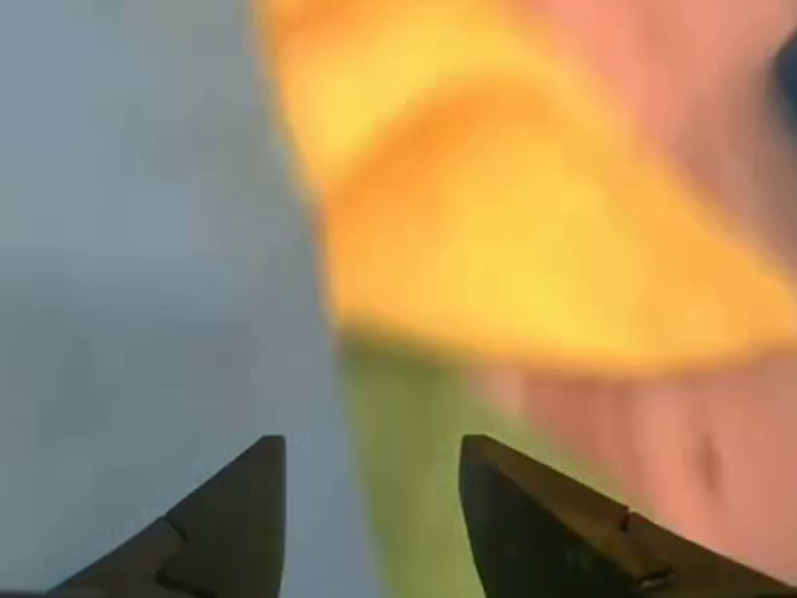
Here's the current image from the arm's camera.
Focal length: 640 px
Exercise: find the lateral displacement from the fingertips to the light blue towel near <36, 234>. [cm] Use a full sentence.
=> The left/right gap between the gripper fingers and the light blue towel near <36, 234> measures 9.8cm left.
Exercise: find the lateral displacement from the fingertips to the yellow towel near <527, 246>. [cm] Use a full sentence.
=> The left/right gap between the gripper fingers and the yellow towel near <527, 246> measures 5.6cm right.
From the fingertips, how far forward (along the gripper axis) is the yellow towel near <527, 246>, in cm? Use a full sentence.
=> The fingertips would draw even with the yellow towel near <527, 246> after a forward move of 10.1cm.
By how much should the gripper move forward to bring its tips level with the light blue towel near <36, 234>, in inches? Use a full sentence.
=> Projected onto the approach axis, the distance from the fingertips to the light blue towel near <36, 234> comes to 4.1in.
